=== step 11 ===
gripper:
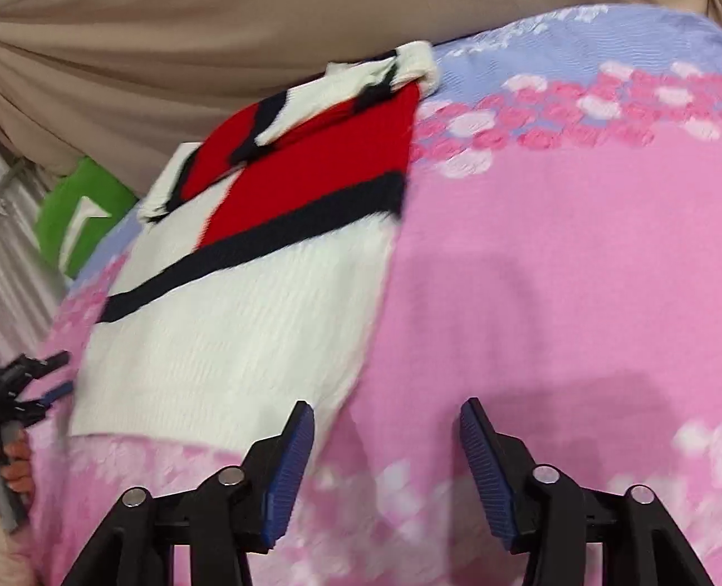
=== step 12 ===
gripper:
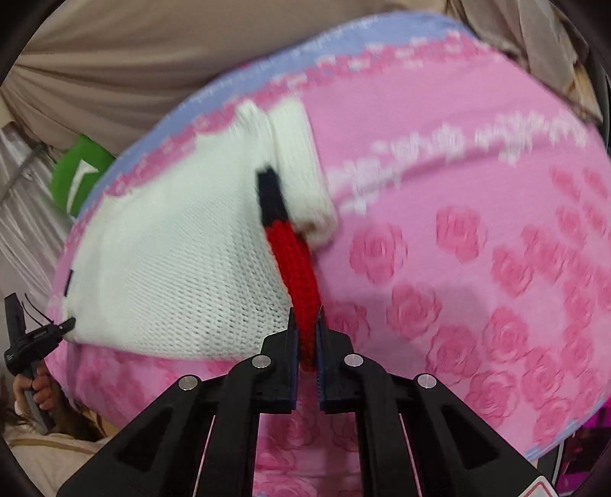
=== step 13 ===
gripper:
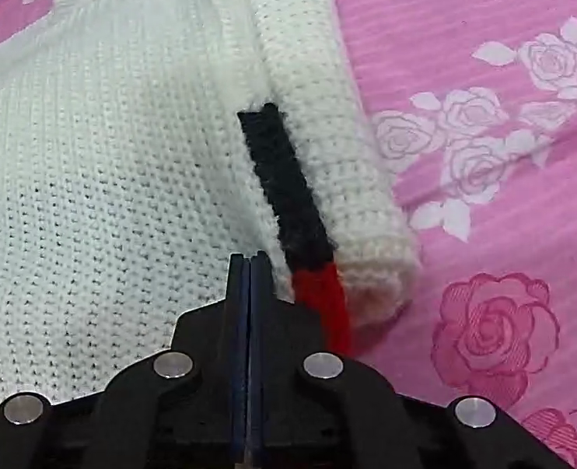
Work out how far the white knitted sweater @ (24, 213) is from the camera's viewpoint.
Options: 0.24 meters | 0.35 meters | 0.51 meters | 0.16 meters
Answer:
0.16 meters
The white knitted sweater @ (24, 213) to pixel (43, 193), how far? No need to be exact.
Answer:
0.01 meters
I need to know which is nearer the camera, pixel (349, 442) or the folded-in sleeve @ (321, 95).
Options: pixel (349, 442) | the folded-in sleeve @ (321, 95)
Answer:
pixel (349, 442)
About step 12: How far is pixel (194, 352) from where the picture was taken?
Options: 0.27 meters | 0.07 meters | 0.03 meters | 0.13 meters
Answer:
0.13 meters
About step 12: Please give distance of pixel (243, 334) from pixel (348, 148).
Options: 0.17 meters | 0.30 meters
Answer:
0.17 meters
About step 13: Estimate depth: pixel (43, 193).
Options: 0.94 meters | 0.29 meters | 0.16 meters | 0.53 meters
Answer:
0.16 meters
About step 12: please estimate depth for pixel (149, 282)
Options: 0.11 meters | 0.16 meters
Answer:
0.16 meters
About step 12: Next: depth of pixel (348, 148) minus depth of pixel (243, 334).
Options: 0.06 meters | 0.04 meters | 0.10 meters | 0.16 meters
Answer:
0.06 meters
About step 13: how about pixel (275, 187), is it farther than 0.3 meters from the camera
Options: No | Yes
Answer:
No
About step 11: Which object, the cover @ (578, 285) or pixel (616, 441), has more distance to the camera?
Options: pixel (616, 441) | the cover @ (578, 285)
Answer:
the cover @ (578, 285)
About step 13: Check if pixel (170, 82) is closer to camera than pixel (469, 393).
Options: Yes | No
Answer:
No
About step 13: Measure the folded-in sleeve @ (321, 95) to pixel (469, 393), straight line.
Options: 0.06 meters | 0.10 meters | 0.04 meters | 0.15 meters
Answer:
0.10 meters
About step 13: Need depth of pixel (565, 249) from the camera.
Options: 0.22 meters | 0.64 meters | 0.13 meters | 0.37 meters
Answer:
0.13 meters
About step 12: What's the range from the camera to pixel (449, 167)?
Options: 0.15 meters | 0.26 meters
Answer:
0.15 meters
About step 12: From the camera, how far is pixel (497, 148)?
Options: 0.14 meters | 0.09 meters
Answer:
0.14 meters
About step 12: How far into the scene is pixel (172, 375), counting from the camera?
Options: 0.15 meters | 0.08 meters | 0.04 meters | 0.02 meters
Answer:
0.15 meters
